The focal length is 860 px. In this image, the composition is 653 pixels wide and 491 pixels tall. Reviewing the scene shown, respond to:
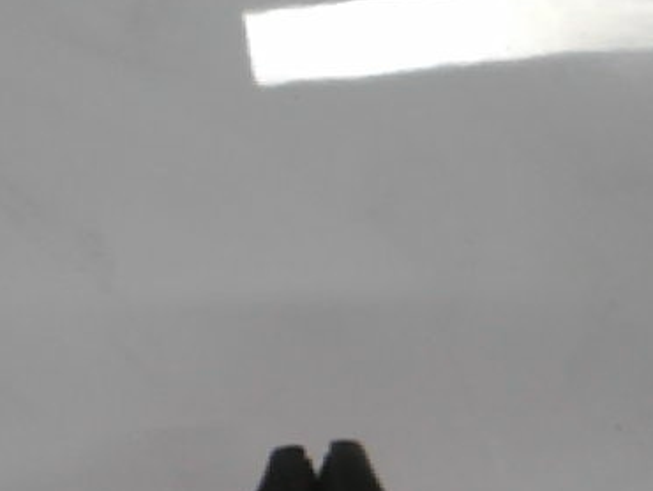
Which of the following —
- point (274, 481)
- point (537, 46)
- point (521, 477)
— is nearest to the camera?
point (274, 481)

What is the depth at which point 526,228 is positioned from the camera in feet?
0.601

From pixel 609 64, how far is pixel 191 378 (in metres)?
0.113

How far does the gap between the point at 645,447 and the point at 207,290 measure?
3.76 inches

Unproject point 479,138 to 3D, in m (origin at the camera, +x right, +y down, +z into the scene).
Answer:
(0.033, -0.023, 0.189)

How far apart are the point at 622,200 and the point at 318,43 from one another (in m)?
0.076

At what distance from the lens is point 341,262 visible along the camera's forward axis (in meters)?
0.186

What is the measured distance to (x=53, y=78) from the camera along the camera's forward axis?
8.05 inches

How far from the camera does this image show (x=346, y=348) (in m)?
0.182

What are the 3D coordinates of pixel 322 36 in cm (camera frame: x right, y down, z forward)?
(-0.1, -4.8, 20.0)

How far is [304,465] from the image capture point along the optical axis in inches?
4.10

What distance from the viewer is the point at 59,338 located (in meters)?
0.190

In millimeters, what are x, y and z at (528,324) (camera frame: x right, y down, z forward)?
(42, 16, 179)

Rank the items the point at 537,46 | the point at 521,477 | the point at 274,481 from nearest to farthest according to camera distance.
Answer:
the point at 274,481
the point at 521,477
the point at 537,46

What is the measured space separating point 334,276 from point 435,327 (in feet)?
0.079

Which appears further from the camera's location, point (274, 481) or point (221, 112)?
point (221, 112)

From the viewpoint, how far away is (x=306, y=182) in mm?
191

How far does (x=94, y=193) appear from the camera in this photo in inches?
7.73

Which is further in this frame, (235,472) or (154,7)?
(154,7)

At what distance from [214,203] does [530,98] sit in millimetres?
73

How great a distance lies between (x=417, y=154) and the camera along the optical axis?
0.190 metres

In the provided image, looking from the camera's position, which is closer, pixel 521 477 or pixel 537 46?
pixel 521 477

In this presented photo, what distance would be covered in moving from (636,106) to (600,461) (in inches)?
2.95
